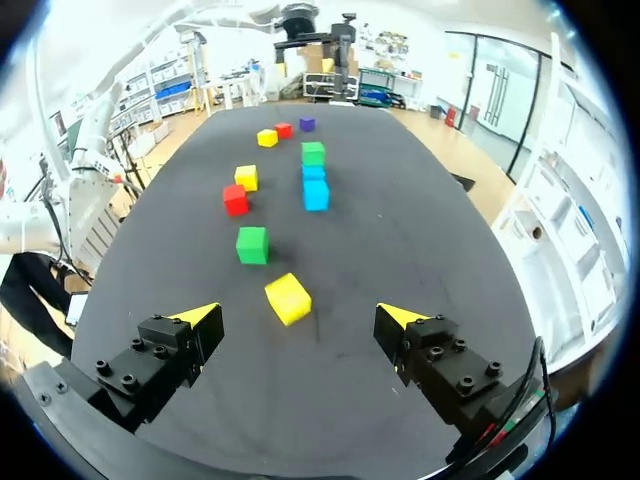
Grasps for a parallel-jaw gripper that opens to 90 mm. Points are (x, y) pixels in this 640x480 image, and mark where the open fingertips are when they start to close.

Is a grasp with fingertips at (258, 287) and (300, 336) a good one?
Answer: Yes

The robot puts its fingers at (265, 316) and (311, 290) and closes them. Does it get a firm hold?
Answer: Yes

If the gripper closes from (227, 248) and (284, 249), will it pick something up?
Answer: Yes

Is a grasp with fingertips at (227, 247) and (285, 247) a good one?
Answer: Yes

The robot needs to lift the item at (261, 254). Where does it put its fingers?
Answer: [[233, 250], [277, 250]]

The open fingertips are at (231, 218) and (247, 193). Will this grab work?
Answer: Yes

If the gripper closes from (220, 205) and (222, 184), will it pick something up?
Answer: No

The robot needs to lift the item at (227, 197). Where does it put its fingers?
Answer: [[221, 207], [254, 200]]

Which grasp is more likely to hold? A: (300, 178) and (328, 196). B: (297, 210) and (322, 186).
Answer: B

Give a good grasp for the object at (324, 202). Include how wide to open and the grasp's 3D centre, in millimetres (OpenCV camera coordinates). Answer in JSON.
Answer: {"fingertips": [[297, 200], [333, 199]], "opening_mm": 53, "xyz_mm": [13, -48, 300]}

